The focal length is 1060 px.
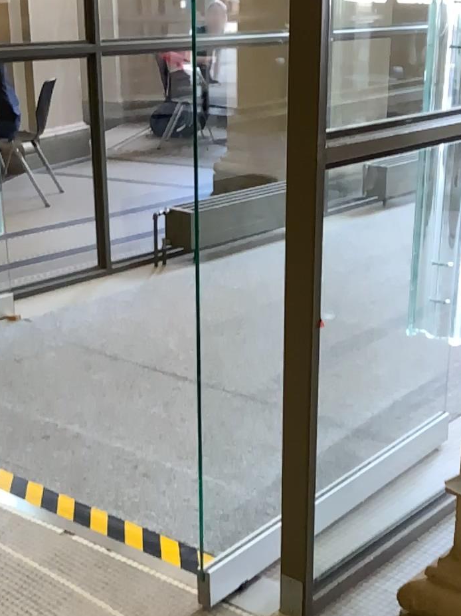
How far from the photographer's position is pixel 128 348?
177 inches

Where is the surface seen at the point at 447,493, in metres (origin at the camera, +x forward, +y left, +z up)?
(3.28, -0.68, -0.58)

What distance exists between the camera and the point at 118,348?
4498 millimetres

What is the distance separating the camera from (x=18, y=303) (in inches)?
195

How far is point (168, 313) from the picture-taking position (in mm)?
4893

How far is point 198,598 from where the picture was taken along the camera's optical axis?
267 cm

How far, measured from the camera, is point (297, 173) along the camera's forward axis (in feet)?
7.45

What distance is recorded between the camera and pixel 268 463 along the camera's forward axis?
3.40 m

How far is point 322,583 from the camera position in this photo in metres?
2.73

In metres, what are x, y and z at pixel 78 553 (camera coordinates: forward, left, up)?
(2.92, 0.42, -0.68)

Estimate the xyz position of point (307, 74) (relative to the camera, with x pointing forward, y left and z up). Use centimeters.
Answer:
(222, -16, 47)

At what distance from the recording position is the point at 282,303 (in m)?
2.40
